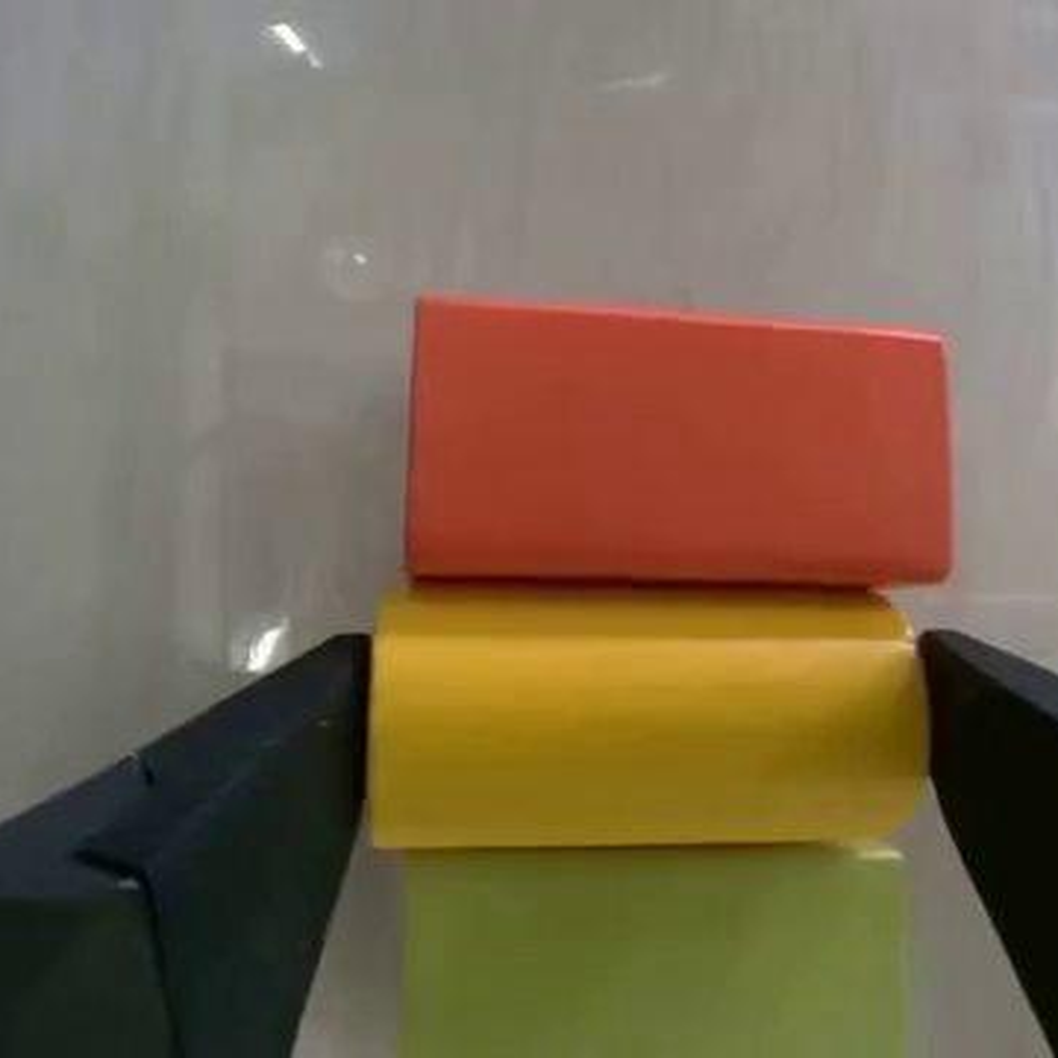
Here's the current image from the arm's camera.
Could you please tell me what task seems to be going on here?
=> The gripper seems to be picking up or placing a block in a row of coloured blocks.
Let's figure out how wide the yellow block at pixel (642, 759) is. Answer in centimeters.
=> roughly 2.6 centimeters
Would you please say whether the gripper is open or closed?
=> Partly open, around a block
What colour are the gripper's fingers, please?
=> Black
What's the overall length of the red block at pixel (680, 439), in centimeters?
=> roughly 5.7 centimeters
